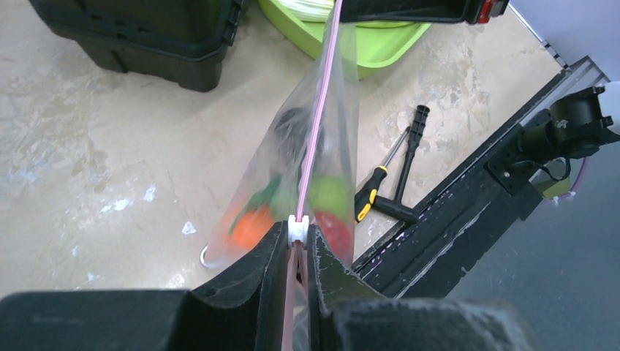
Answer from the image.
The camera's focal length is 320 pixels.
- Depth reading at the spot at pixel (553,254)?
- 0.523 meters
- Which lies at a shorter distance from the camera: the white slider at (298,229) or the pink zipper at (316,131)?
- the white slider
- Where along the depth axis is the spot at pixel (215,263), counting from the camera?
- 0.409 meters
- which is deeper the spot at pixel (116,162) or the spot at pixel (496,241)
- the spot at pixel (496,241)
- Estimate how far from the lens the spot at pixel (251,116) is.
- 0.479 meters
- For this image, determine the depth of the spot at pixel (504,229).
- 0.514 meters
